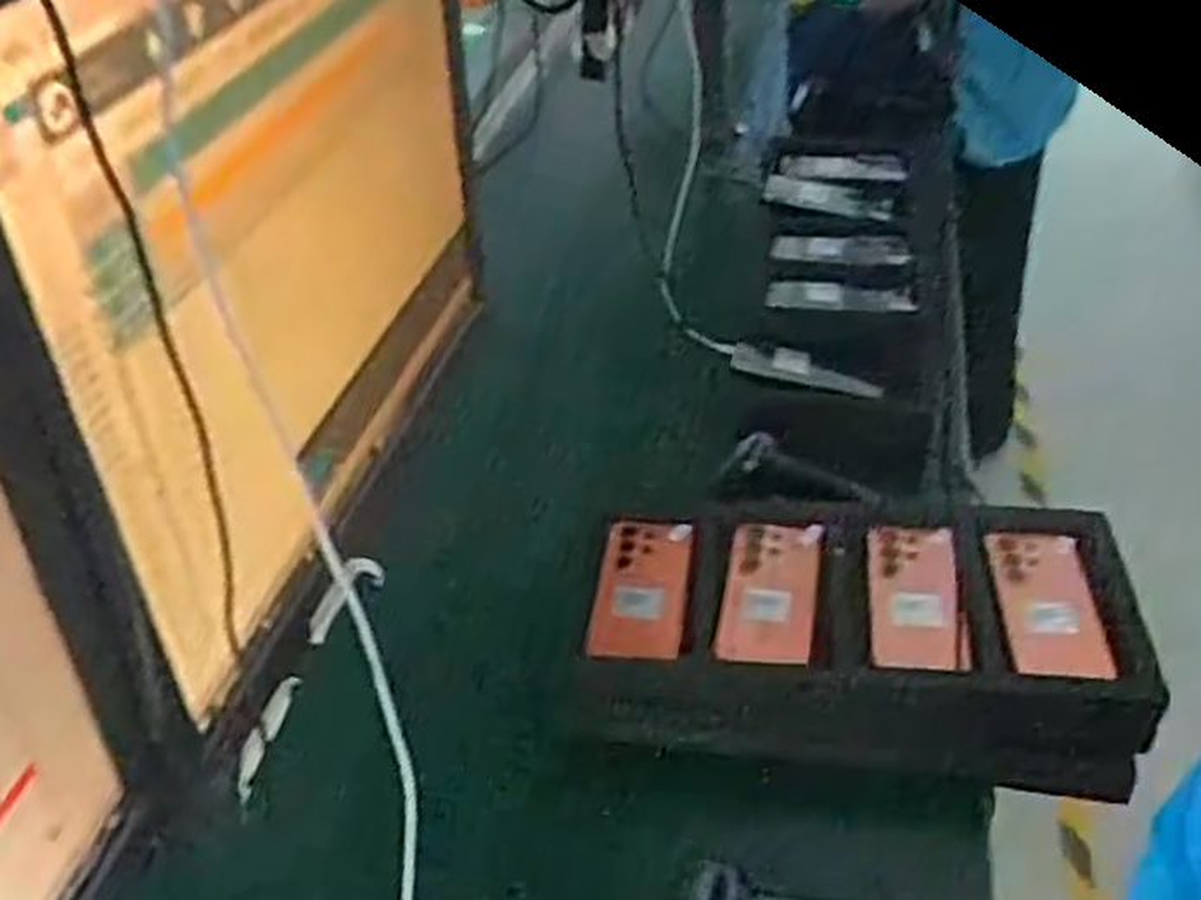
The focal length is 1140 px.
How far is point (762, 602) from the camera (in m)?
0.953
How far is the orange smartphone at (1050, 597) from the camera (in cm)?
89.7
